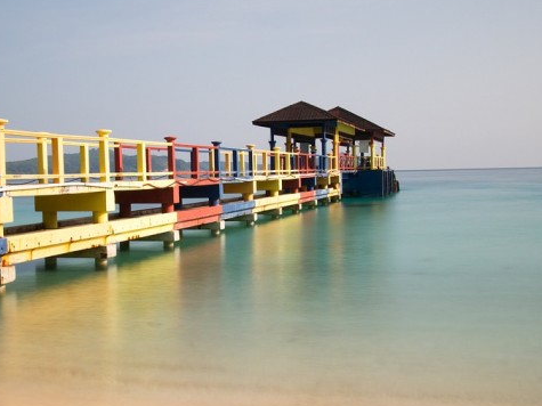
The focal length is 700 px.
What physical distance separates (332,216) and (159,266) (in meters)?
15.5

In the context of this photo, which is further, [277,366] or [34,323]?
[34,323]

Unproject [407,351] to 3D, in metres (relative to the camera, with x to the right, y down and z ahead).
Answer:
(1.25, 1.37, 6.57)

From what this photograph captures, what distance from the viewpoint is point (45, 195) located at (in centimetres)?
1063

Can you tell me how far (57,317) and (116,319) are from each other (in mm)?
692

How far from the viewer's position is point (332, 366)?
19.5 ft

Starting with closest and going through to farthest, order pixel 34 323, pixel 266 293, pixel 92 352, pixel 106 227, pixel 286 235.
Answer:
pixel 92 352 < pixel 34 323 < pixel 266 293 < pixel 106 227 < pixel 286 235

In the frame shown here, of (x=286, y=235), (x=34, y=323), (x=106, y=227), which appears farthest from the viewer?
(x=286, y=235)

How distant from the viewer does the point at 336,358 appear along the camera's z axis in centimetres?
623

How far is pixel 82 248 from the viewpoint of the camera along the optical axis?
11.0m

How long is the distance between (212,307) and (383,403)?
406 centimetres

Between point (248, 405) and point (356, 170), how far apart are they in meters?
38.7

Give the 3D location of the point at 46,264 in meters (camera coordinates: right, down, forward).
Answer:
(-4.00, 1.09, 12.12)

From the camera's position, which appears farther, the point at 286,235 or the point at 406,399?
the point at 286,235

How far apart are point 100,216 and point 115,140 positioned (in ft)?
4.33

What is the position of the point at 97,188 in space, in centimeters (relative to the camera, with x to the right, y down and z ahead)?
(-283, -23, 1121)

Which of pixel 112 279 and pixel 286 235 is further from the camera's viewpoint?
pixel 286 235

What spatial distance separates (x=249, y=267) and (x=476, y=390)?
24.5 ft

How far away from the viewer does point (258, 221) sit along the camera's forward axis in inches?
927

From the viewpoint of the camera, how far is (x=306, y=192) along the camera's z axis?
29.8m

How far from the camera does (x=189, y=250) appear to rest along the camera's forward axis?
15.0 m

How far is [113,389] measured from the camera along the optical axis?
5.06 metres

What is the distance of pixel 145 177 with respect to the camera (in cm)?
1366
